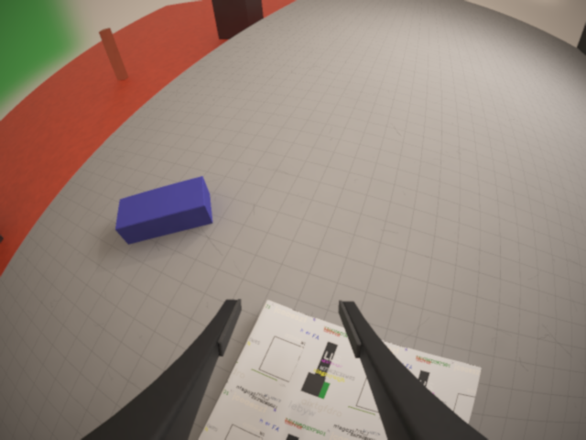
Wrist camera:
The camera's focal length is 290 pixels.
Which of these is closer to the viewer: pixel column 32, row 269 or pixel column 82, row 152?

pixel column 32, row 269

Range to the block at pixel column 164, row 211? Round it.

about 20 cm

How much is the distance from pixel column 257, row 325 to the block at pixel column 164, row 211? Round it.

about 11 cm

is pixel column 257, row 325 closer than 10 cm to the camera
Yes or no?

no

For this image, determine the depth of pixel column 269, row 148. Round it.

about 27 cm

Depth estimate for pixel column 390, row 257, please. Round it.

about 20 cm

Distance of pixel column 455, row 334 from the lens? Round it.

about 16 cm

